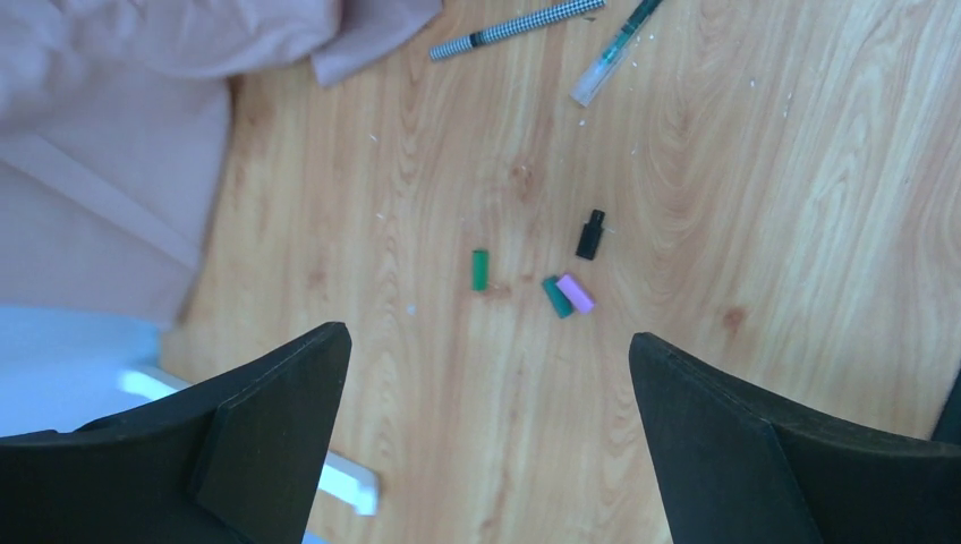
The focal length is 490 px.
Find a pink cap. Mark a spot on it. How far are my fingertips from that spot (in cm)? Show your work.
Where the fingertips would meet: at (486, 338), depth: about 14.9 cm
Pink cap: at (569, 286), depth: about 34.4 cm
Ahead = object depth - fingertip depth = 34.4 - 14.9 = 19.5 cm
Right of the fingertips: about 5.7 cm
Down from the fingertips: about -1.2 cm
Straight-line distance = sqrt(ahead^2 + right^2 + down^2) = sqrt(19.5^2 + 5.7^2 + (-1.2)^2) = 20.4 cm
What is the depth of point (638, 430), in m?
0.35
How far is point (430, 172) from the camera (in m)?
0.39
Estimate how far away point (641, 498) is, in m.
0.36
